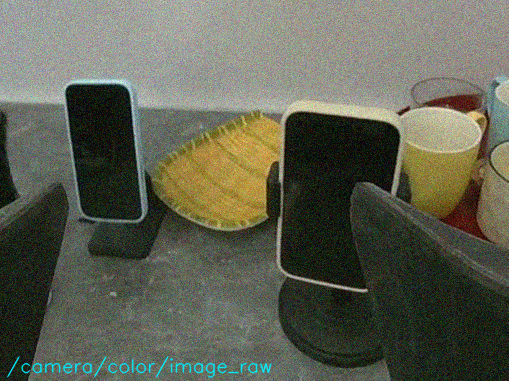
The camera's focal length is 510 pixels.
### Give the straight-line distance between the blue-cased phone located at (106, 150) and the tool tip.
37.2 cm

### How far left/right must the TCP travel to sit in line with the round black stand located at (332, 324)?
right 10.6 cm

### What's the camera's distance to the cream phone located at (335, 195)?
33.2 cm

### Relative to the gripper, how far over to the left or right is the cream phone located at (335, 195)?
right 8.2 cm

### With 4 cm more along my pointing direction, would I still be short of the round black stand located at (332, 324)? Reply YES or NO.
YES

